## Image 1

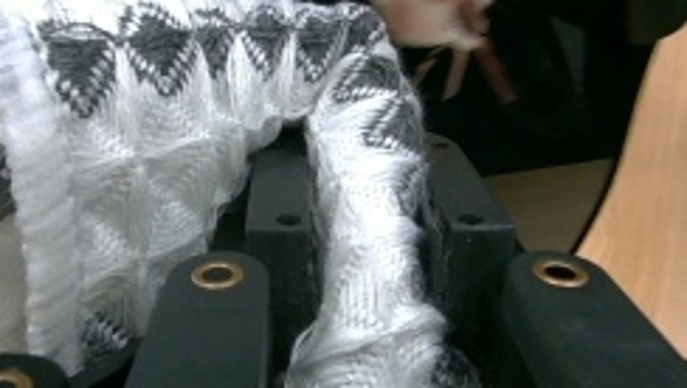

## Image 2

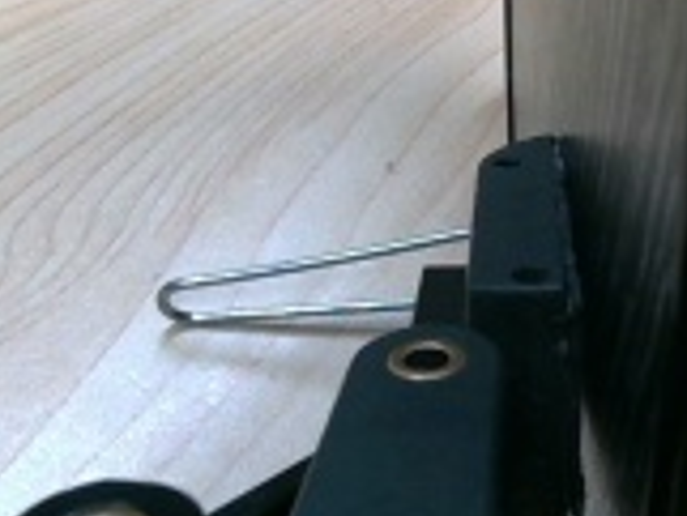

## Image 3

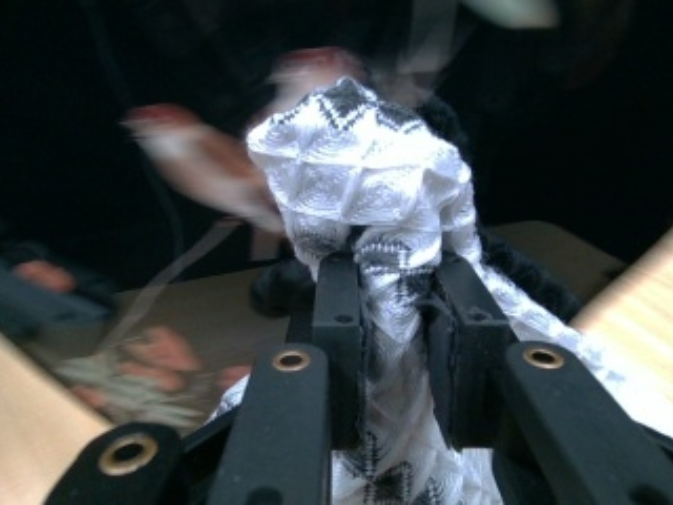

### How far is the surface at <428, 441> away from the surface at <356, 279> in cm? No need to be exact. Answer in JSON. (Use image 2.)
{"result_cm": 14}

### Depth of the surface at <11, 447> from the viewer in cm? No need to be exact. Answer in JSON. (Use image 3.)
{"result_cm": 22}

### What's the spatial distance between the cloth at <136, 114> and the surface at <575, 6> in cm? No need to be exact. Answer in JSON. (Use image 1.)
{"result_cm": 11}

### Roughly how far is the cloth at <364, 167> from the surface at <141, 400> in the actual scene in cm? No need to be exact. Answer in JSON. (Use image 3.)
{"result_cm": 15}

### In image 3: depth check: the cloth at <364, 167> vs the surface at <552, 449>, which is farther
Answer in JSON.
{"result": "cloth at <364, 167>"}

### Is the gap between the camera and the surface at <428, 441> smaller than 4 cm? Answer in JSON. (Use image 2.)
{"result": false}

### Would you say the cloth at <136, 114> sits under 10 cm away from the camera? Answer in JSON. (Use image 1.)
{"result": true}

